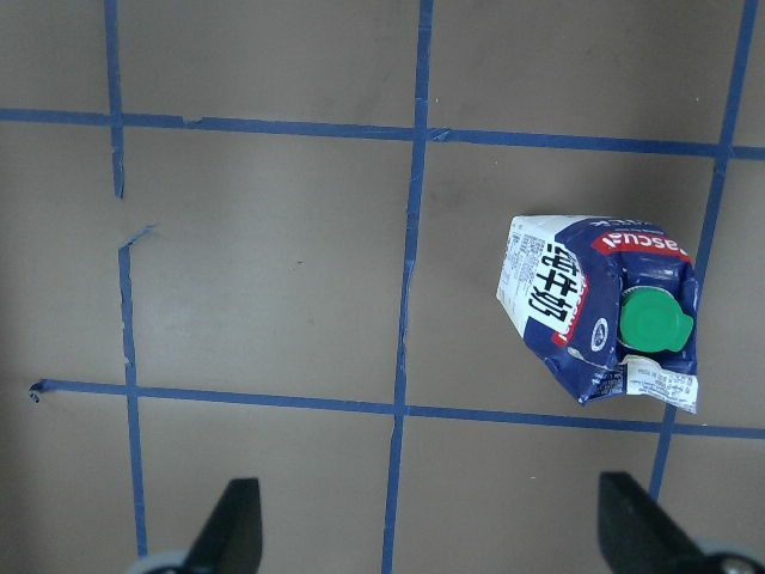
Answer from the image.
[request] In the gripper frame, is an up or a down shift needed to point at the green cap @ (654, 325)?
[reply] up
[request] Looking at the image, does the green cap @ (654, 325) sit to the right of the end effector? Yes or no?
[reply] Yes.
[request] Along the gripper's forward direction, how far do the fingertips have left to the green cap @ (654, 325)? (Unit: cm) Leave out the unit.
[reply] 11.3
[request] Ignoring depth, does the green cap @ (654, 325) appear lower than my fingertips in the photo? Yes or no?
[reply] No.
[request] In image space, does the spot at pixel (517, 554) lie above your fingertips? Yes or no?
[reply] No.
